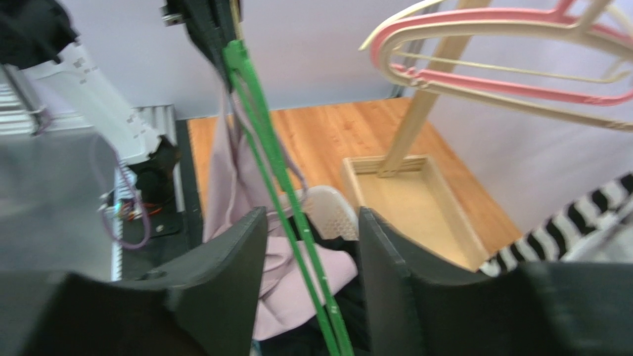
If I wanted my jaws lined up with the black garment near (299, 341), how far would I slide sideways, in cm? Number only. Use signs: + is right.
-1.5

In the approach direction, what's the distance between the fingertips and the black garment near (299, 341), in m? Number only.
0.012

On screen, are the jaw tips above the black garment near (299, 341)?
yes

